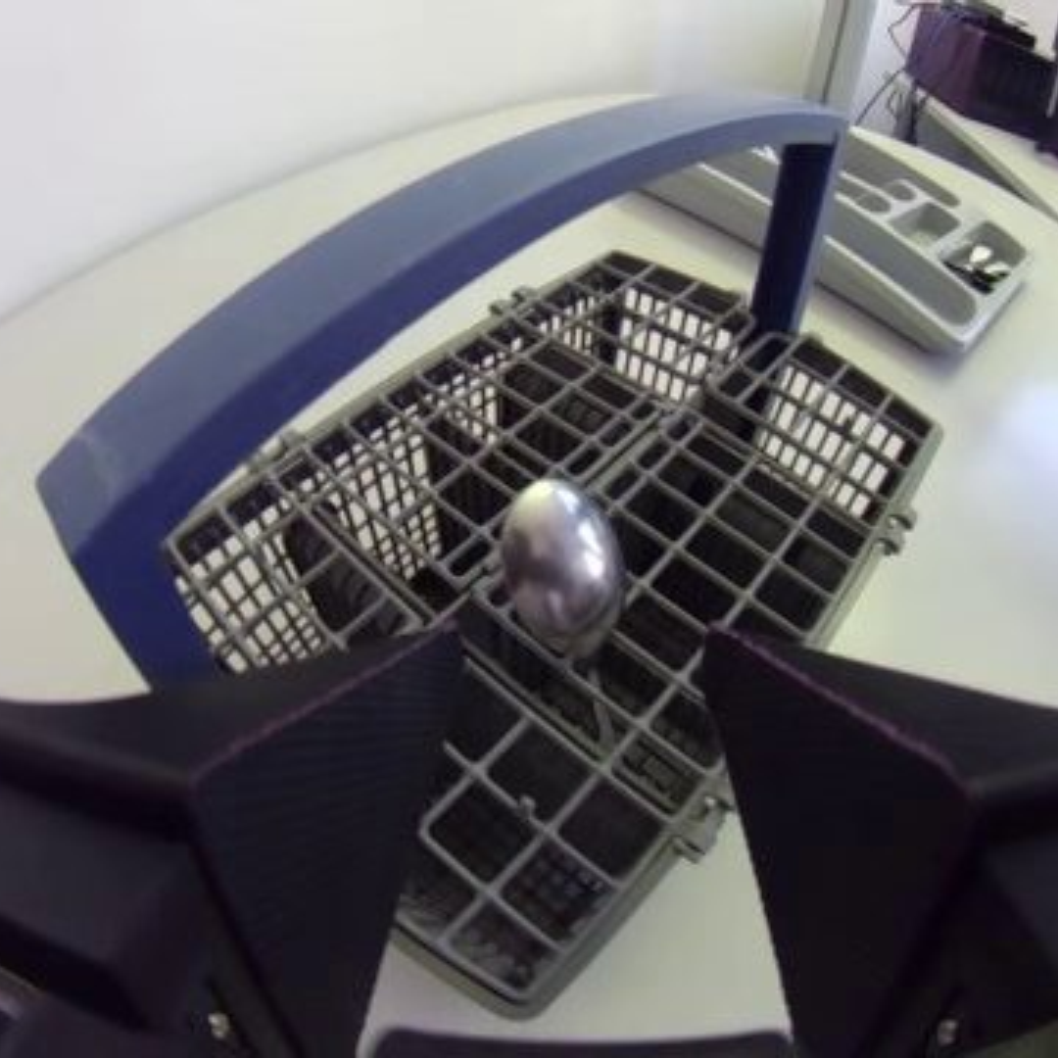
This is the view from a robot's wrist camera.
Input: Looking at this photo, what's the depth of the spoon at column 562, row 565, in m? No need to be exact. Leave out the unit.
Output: 0.13
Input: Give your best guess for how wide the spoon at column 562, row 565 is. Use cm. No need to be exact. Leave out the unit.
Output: 2
